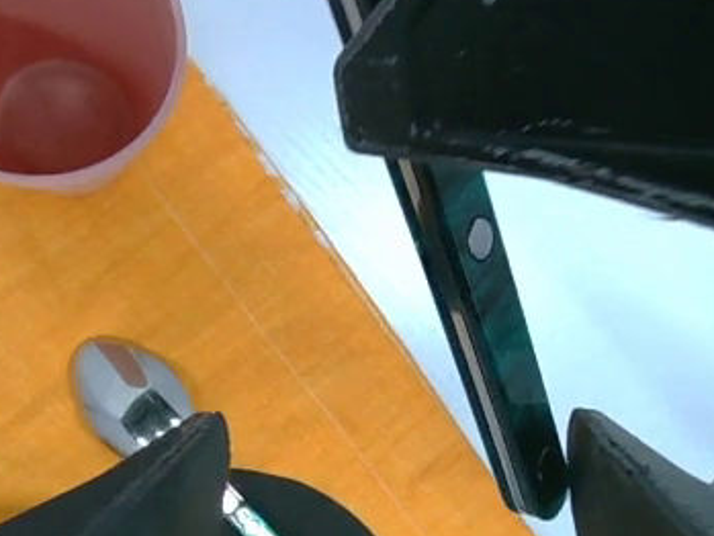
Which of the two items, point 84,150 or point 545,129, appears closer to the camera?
point 545,129

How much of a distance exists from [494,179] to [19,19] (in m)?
0.223

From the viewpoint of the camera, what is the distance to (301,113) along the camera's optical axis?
0.381 metres

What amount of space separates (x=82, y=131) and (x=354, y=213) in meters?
0.126

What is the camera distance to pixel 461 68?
94mm

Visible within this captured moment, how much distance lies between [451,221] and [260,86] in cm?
27.6

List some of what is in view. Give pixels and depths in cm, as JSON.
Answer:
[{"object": "pink cup", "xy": [21, 33], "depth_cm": 32.4}, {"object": "fork handle", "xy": [461, 248], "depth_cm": 11.9}]

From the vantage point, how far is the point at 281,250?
0.374 m

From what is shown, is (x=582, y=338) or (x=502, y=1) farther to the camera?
(x=582, y=338)

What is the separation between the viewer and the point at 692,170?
3.16 inches

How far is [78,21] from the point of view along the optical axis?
31.9cm

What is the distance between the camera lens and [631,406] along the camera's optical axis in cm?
42.1

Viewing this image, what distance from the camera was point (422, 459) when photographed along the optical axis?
0.387 meters

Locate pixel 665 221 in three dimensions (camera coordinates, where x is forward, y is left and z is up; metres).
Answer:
(0.433, -0.169, 0.025)

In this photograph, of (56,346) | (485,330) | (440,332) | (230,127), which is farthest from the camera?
(440,332)

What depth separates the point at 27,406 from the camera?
0.342m

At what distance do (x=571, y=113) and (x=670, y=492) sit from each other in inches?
1.95

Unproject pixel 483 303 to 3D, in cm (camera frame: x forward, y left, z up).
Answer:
(12.3, -2.0, -0.6)
